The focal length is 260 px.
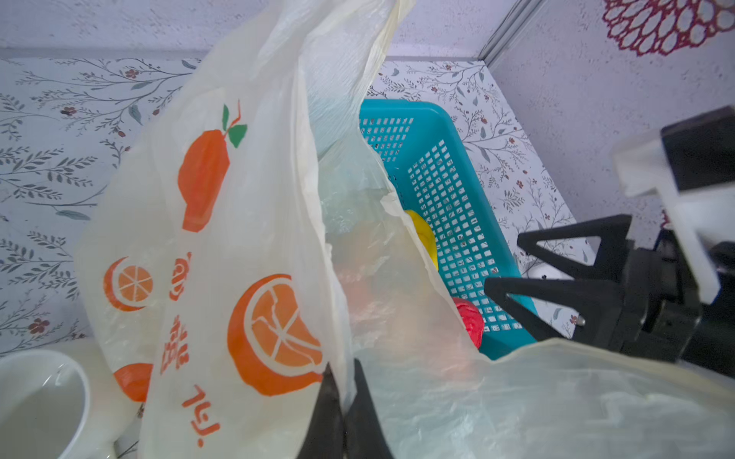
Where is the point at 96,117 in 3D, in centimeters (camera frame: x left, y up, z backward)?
(33.1, 13.6, -33.8)

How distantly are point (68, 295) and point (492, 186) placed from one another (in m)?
0.62

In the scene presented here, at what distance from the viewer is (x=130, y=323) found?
200 mm

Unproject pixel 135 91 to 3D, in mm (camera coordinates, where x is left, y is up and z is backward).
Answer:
(301, 181, -365)

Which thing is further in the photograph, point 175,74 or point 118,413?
point 175,74

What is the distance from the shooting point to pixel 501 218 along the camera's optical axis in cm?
46.1

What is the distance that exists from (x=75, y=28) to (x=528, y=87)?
2.817ft

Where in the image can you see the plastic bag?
(238, 238)

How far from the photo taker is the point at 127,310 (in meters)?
0.20

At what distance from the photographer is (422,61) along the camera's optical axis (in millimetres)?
571

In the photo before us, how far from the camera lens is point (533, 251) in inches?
9.95

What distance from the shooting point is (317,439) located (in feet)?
0.20

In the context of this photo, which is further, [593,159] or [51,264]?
[593,159]

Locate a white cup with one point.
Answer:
(39, 396)

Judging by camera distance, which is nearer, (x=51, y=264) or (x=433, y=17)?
(x=51, y=264)

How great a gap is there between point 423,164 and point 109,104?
0.45 m

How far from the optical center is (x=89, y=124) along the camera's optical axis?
33.3cm

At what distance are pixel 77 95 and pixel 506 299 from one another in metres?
0.55

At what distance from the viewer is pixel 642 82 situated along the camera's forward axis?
0.46 m
